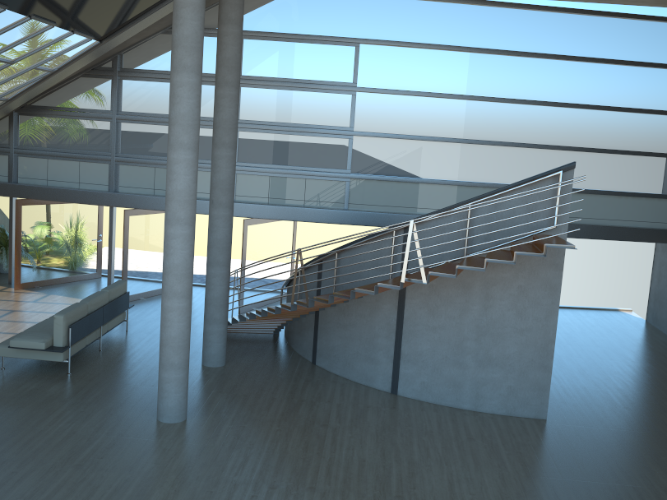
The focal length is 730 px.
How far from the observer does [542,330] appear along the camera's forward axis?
33.4 ft

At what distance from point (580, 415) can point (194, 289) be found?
377 inches

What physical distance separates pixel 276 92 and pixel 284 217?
2571 millimetres

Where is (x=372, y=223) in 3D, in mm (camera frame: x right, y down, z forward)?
(813, -552, 15007)

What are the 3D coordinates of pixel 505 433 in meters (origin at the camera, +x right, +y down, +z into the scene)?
(2.29, 2.44, 9.75)

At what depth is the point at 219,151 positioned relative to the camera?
11.1 m

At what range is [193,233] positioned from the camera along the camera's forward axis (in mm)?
9113

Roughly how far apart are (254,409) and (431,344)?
2.68 meters

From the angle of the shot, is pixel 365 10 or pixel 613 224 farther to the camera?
pixel 613 224

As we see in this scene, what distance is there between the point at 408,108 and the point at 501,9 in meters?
2.78

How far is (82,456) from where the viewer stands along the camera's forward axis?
326 inches

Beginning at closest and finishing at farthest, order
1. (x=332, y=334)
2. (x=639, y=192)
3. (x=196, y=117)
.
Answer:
(x=196, y=117)
(x=332, y=334)
(x=639, y=192)

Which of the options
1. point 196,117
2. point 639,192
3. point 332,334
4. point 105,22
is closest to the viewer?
point 196,117

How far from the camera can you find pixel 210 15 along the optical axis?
1476 centimetres

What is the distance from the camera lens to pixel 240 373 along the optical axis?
11.4 metres

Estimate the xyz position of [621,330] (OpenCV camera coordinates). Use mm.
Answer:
(6309, 1756, 16009)

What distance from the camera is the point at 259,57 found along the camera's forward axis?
1480cm

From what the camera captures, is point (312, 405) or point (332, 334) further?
point (332, 334)

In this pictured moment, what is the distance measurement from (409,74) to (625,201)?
544 cm

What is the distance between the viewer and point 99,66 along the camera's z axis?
50.0ft

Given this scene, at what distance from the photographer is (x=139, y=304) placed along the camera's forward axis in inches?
603

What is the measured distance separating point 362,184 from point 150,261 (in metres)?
4.91

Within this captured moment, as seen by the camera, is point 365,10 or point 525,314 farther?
point 365,10
